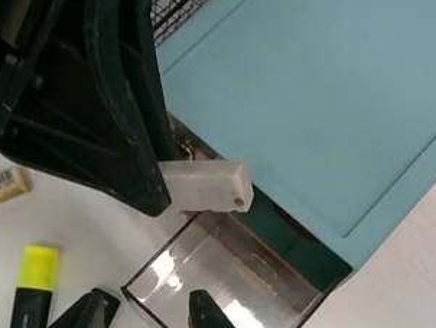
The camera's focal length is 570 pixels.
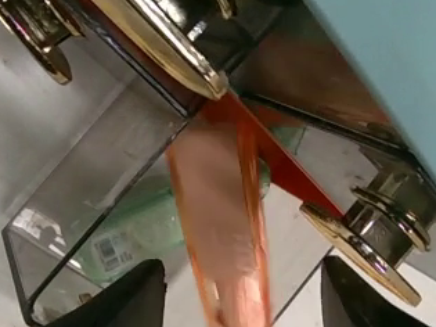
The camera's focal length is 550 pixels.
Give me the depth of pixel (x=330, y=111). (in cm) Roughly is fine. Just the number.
10
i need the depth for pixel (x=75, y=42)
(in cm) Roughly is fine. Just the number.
20
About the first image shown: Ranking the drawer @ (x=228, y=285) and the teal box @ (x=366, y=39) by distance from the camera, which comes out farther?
drawer
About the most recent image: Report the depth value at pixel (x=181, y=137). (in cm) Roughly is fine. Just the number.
16
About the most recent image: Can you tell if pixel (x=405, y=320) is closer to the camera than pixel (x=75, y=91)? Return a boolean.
True
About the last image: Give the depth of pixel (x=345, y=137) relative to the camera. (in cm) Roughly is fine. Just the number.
11
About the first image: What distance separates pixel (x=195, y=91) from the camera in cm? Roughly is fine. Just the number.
32
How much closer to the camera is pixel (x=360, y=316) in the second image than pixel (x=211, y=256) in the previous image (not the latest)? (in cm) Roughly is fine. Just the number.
33
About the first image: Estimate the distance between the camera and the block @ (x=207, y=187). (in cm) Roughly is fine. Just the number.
25
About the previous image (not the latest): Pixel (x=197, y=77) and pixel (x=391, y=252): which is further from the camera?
pixel (x=391, y=252)
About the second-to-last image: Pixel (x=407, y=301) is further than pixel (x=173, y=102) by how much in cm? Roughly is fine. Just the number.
11
